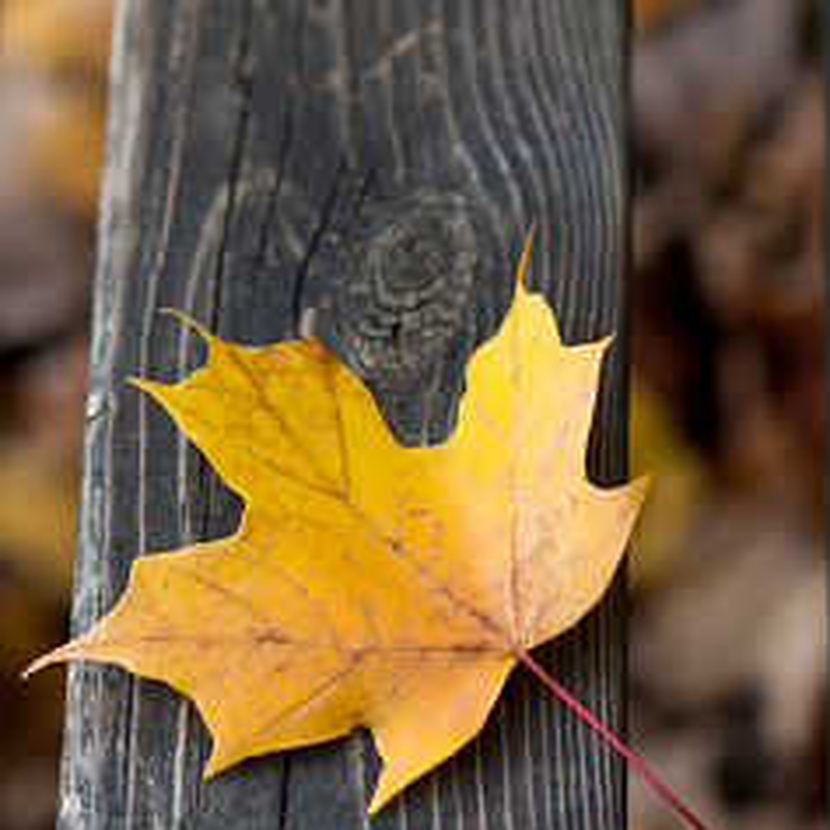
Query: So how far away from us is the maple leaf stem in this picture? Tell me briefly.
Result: Relative to the camera, the maple leaf stem sits at a depth of 33.0 centimetres.
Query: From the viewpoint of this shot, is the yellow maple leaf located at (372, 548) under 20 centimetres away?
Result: no
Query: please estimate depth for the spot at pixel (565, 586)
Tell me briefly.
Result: Relative to the camera, the spot at pixel (565, 586) sits at a depth of 33.6 centimetres.
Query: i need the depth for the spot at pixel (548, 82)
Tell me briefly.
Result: Relative to the camera, the spot at pixel (548, 82) sits at a depth of 40.7 centimetres.
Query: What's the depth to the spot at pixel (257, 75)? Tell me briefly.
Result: From the viewpoint of this photo, the spot at pixel (257, 75) is 40.7 centimetres away.
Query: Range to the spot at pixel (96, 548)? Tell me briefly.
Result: From the viewpoint of this photo, the spot at pixel (96, 548) is 36.1 centimetres away.
